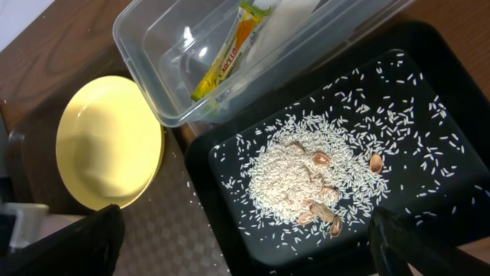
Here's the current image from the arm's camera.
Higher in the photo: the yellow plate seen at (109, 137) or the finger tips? The yellow plate seen at (109, 137) is higher in the photo.
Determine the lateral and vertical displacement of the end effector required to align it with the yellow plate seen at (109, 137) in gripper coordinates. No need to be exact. The gripper should go 19 cm to the left and 8 cm down.
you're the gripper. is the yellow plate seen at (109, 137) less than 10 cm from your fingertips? No
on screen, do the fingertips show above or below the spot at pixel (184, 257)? In the camera image, the fingertips are above the spot at pixel (184, 257).
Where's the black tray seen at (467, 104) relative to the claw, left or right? From what I can see, right.
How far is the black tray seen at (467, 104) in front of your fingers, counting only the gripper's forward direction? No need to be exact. 15 cm.
